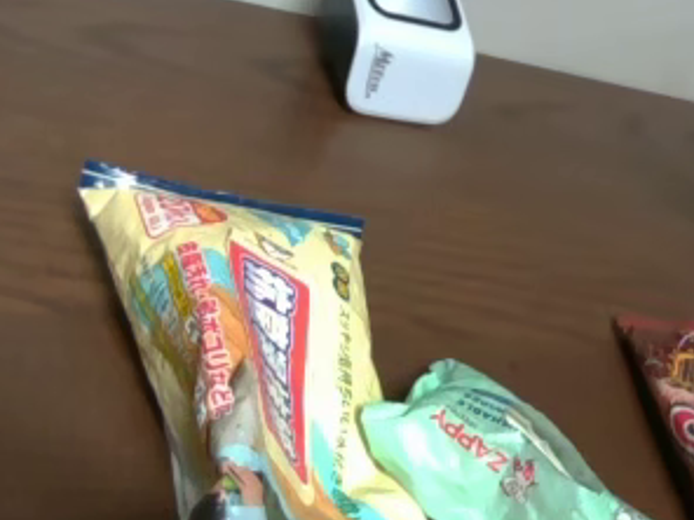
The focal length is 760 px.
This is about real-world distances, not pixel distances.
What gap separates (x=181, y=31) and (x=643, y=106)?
1.443 ft

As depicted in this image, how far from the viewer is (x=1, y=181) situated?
353 millimetres

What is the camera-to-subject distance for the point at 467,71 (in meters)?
0.517

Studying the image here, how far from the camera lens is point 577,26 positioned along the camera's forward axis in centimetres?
68.8

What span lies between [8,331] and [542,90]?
51.1cm

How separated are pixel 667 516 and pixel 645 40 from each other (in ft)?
1.697

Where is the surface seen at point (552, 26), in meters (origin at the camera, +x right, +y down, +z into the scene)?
(0.183, -0.209, 0.682)

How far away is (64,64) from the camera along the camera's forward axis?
44.8 centimetres

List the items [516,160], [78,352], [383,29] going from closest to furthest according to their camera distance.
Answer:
[78,352] < [383,29] < [516,160]

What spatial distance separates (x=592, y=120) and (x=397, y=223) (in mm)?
299

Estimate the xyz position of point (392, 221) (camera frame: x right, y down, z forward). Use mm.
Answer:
(26, -22, 437)

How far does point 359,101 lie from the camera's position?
0.509 metres

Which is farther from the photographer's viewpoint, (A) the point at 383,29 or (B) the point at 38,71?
(A) the point at 383,29

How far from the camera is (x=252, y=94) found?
493 millimetres

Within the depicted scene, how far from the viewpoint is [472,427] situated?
0.926 feet

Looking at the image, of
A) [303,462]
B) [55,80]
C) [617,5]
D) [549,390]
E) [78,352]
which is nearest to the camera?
[303,462]

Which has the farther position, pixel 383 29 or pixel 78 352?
pixel 383 29

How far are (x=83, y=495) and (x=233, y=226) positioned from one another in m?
0.109

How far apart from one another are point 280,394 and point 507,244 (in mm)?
243

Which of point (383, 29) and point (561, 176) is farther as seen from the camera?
point (561, 176)

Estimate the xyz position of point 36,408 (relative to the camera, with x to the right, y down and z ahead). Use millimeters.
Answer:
(-112, 53, 272)

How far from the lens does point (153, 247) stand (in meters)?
0.273

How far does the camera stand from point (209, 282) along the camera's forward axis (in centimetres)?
25.0
